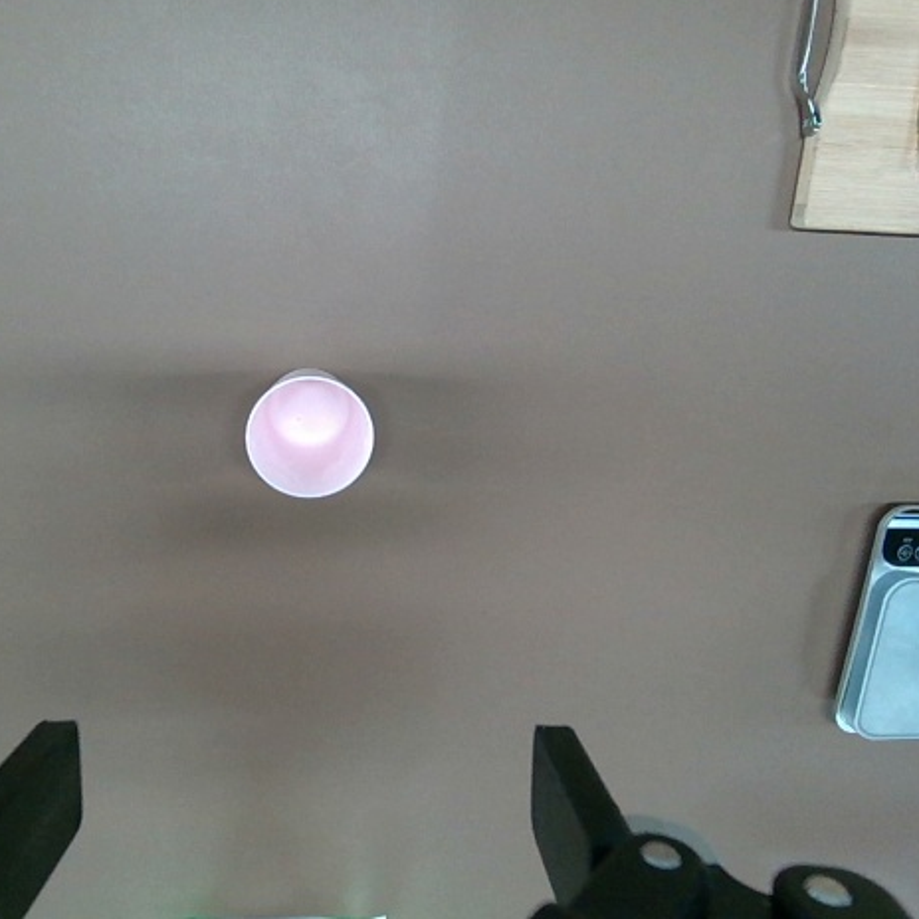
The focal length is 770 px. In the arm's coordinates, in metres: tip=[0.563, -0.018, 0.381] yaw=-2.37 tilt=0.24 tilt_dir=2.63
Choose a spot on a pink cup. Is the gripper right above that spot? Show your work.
Pink cup: pixel (309, 428)
Where the gripper would land: (303, 373)
Offset right in the picture ≈ 0.003 m
Offset up in the picture ≈ -0.040 m
Picture right, in the arm's axes = (cos(yaw), sin(yaw)) = (cos(-2.37), sin(-2.37)) = (-0.717, -0.697)
Picture up, in the arm's axes = (-sin(yaw), cos(yaw)) = (0.697, -0.717)
Move = offset right × picture right + offset up × picture up = 0.003 × (-0.717, -0.697) + (-0.040) × (0.697, -0.717) = (-0.030, 0.027) m
New position = tip + move = (0.563, -0.018) + (-0.030, 0.027) = (0.533, 0.009) m
Length of the move = √((-0.030)² + 0.027²) = 0.040 m
Lined up (within 0.02 m)? 0.040 ≥ 0.02, so no
